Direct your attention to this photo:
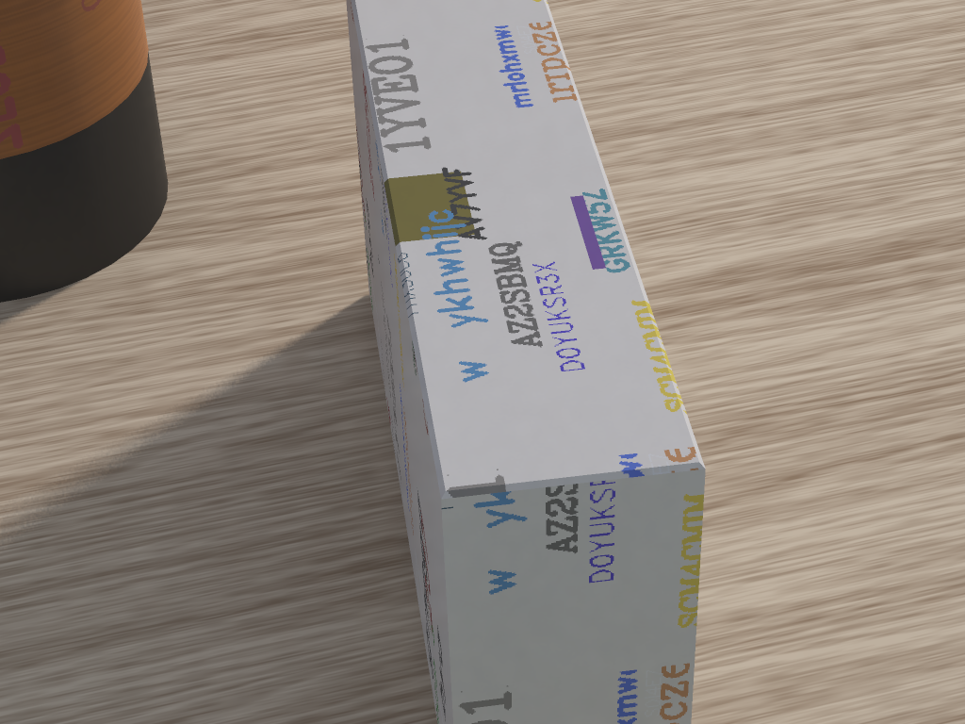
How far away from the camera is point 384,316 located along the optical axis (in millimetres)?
415

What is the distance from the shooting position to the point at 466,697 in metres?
0.323

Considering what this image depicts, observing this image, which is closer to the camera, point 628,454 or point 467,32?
point 628,454

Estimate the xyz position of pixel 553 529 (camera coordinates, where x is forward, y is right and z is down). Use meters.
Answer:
(0.302, 0.011, 0.025)

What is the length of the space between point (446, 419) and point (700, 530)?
1.67 inches

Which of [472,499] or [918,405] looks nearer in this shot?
[472,499]

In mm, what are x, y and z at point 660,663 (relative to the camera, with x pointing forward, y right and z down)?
(324, 29, 49)

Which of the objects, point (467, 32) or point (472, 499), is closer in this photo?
point (472, 499)

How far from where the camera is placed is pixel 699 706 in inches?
15.02

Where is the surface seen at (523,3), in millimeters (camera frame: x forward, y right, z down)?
(409, 8, -73)

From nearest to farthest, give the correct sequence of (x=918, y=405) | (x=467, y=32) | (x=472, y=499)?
(x=472, y=499) < (x=467, y=32) < (x=918, y=405)

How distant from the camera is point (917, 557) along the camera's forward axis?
411mm

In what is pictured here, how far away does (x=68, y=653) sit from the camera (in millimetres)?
397

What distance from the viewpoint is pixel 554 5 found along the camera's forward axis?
0.595 m

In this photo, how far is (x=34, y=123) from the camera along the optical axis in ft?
1.519

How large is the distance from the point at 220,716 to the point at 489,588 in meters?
0.096

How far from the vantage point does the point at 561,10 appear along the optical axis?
593 millimetres

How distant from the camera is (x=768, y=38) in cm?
57.7

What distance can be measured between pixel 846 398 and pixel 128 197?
0.182 m

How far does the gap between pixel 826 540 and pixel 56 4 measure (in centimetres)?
20.8

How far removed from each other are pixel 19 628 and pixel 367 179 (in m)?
0.118

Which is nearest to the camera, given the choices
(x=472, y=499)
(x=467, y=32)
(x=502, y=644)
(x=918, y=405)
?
(x=472, y=499)

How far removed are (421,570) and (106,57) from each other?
0.165 meters
